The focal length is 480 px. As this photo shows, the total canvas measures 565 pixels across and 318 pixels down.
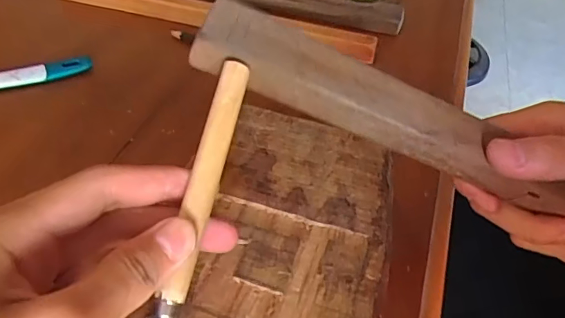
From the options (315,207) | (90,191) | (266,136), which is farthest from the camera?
(266,136)

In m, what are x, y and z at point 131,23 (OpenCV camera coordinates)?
(-0.138, -0.123, 0.440)

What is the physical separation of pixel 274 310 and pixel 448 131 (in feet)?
0.365

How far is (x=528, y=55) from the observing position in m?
1.719

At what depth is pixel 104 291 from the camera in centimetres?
14.8

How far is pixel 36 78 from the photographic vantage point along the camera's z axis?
1.161ft

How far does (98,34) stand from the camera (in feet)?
1.364

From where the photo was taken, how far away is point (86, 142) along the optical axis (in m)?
0.318

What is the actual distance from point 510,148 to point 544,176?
0.064 feet

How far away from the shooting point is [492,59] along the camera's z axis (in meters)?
1.666

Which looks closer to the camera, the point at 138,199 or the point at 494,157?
the point at 138,199

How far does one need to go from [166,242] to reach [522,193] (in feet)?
0.548

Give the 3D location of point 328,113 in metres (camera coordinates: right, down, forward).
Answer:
(0.021, -0.021, 0.220)

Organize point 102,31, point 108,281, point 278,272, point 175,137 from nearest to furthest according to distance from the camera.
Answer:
1. point 108,281
2. point 278,272
3. point 175,137
4. point 102,31

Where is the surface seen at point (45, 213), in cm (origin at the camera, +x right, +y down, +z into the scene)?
(-7.9, 1.8, 16.2)

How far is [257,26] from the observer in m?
0.212

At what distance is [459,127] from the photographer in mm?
223

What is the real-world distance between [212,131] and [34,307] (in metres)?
0.091

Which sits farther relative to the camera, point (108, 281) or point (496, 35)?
point (496, 35)

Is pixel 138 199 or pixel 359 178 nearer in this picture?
pixel 138 199

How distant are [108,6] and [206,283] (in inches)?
12.90

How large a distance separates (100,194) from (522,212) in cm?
19.6

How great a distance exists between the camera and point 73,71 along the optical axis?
36.3 cm
